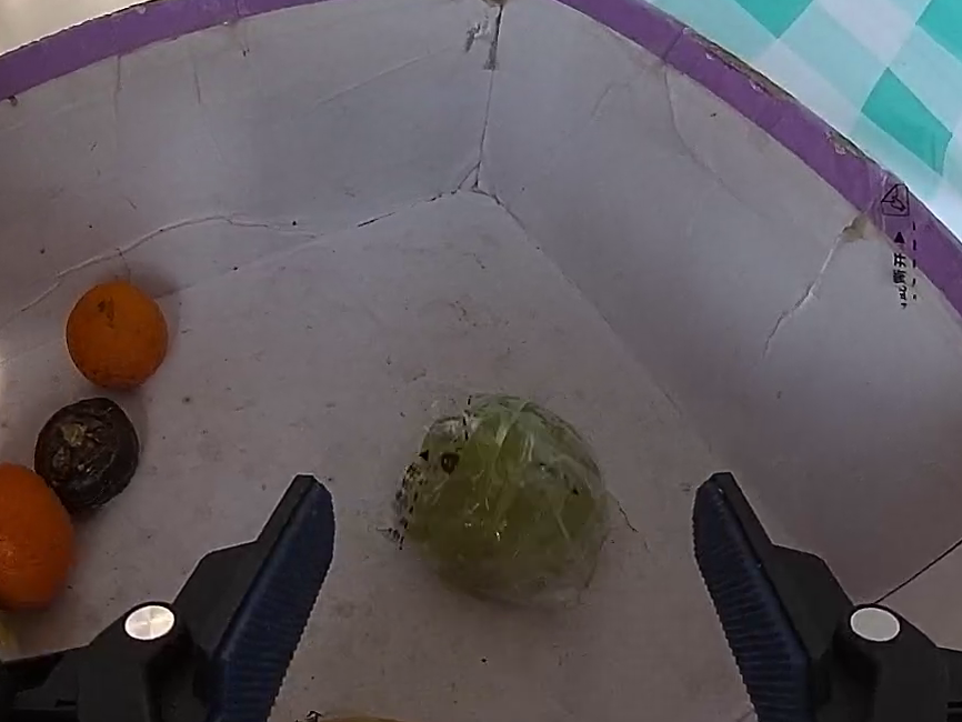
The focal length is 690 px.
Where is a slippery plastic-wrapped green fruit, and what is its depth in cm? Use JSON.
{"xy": [501, 491], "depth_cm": 18.0}
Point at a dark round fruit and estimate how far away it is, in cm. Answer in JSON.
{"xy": [88, 451], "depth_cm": 18.2}
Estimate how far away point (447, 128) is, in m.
0.275
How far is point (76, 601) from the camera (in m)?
0.169
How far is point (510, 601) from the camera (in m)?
0.190
